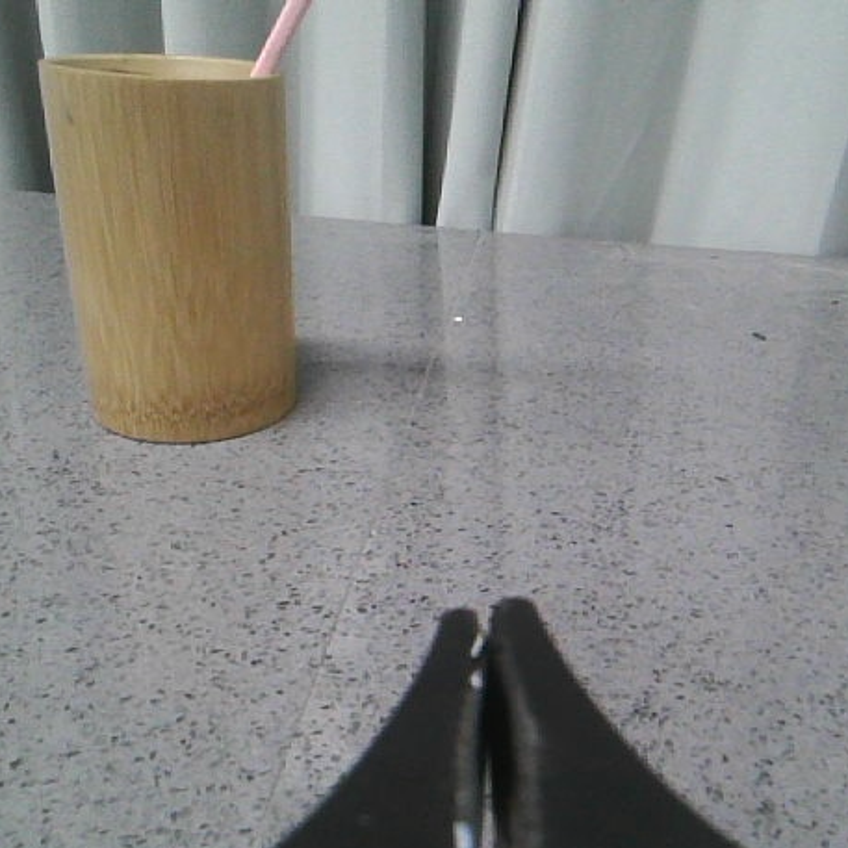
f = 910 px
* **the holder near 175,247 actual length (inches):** 6
